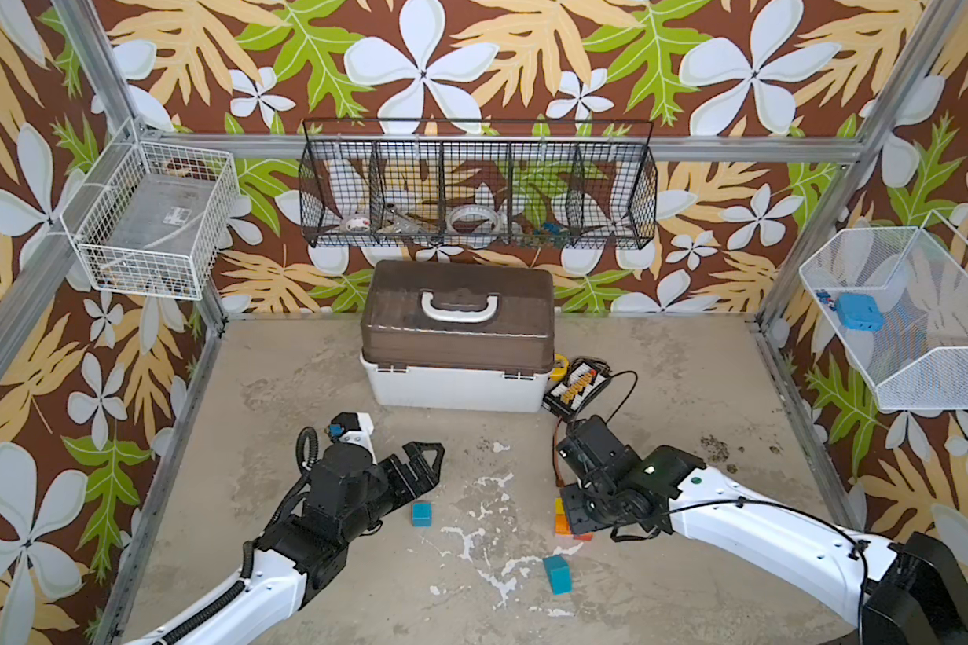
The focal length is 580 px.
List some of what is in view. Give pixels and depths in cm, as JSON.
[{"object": "white box with brown lid", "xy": [434, 335], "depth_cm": 90.8}, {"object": "black wire basket", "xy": [376, 181], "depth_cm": 98.0}, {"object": "blue device in basket", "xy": [857, 311], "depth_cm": 87.4}, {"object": "teal rectangular block", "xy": [559, 573], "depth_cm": 88.3}]
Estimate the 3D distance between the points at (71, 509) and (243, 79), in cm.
67.8
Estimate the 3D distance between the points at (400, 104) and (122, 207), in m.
0.45
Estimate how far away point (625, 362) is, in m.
1.16
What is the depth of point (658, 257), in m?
1.16
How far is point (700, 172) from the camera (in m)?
1.01
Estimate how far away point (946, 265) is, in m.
0.80
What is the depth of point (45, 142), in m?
0.75
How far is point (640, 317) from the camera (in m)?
1.25
